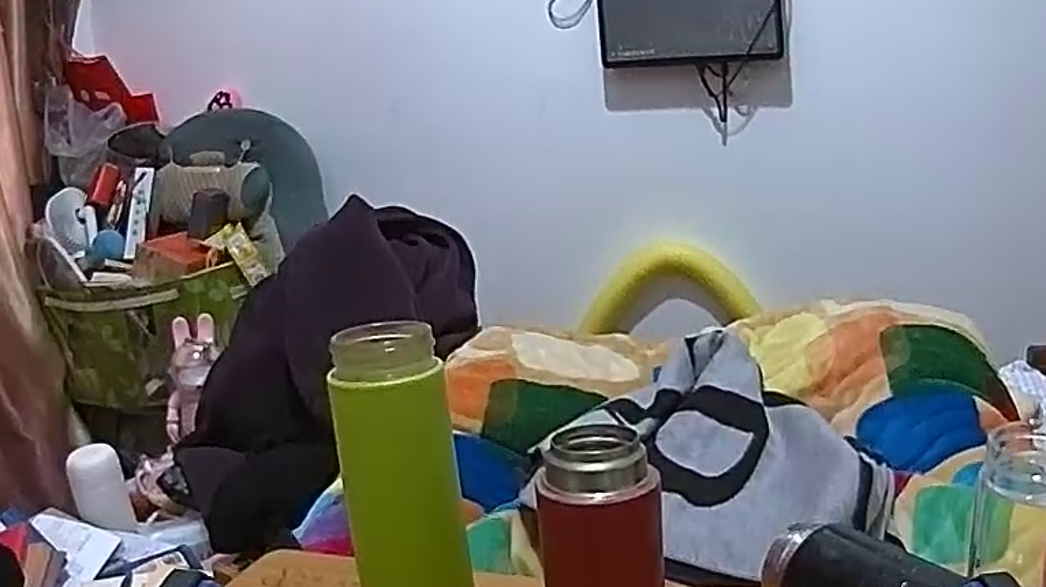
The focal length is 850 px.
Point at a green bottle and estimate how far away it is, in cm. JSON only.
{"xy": [385, 373], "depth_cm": 40.6}
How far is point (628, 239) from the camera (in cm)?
197.6
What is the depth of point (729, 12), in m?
1.700
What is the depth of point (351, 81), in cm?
200.3
